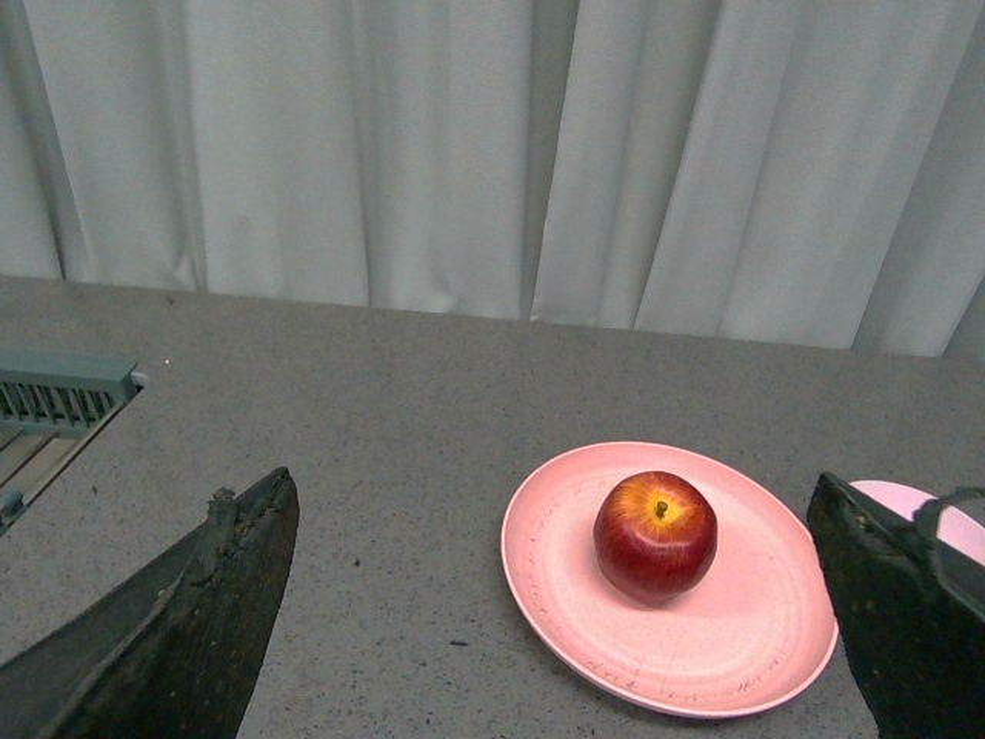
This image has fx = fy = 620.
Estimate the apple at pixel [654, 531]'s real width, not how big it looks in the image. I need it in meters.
around 0.081 meters
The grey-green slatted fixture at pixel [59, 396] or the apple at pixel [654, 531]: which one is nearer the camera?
the apple
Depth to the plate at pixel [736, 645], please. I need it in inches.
around 15.4 inches
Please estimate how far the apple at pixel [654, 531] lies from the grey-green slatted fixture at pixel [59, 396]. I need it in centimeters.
around 58.7 centimeters
